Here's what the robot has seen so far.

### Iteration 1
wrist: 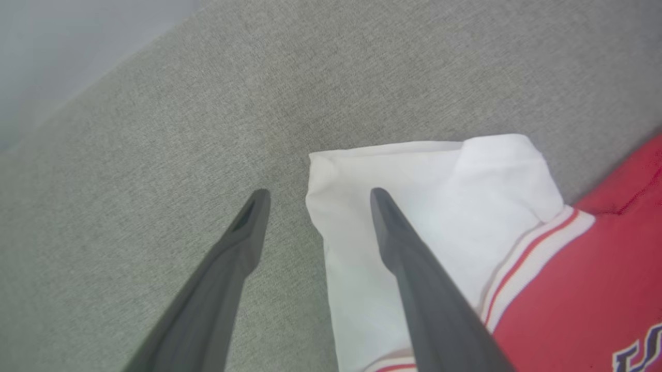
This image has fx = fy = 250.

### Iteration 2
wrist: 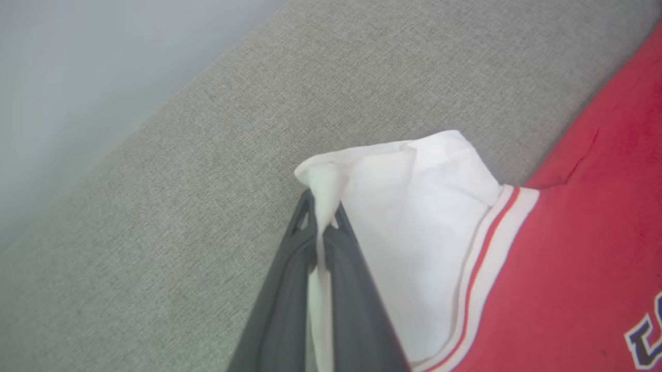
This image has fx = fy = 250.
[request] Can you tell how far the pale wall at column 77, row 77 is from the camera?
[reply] 27.3 cm.
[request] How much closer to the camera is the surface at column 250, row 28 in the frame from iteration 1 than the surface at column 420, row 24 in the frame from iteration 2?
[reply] 3.2 cm.
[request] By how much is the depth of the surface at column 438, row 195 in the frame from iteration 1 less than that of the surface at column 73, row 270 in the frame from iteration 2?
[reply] 2.5 cm.
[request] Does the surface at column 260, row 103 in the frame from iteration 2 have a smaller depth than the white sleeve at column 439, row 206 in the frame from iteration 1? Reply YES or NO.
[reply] NO.
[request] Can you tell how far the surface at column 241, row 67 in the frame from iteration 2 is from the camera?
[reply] 20.3 cm.
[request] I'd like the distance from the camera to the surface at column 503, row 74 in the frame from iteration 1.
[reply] 14.9 cm.
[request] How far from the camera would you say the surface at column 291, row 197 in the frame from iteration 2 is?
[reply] 16.2 cm.
